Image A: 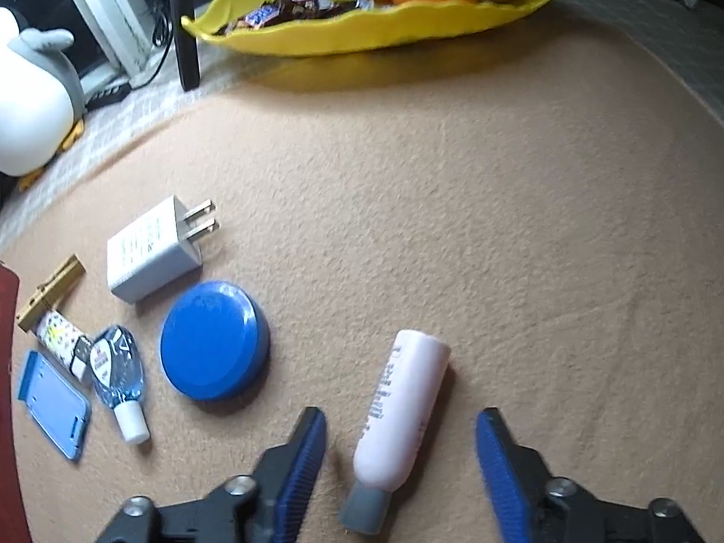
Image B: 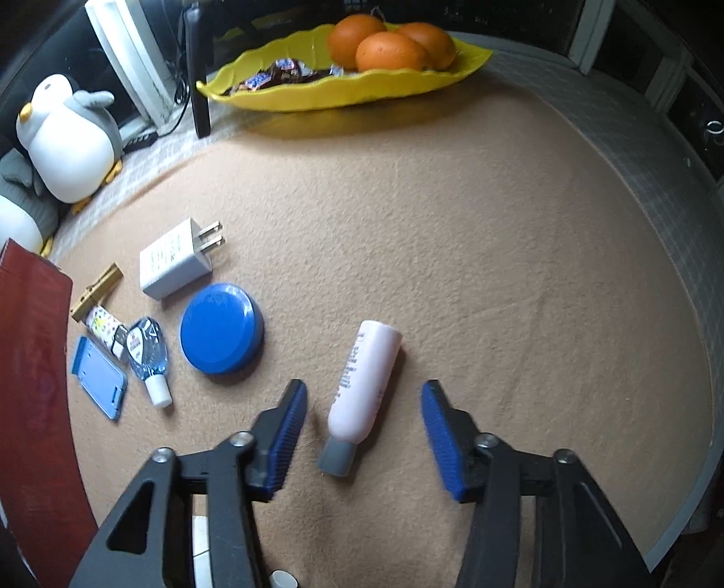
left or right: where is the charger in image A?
left
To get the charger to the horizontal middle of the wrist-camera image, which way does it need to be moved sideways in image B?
right
